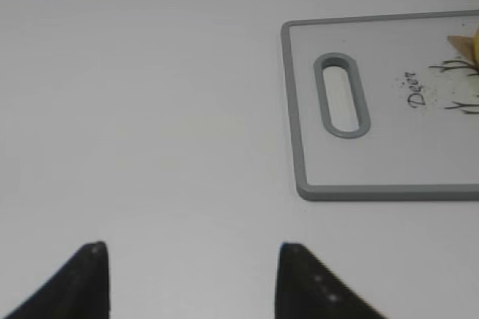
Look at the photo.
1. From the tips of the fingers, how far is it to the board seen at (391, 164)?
roughly 326 mm
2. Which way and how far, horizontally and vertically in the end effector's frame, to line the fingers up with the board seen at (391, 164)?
right 164 mm; down 80 mm
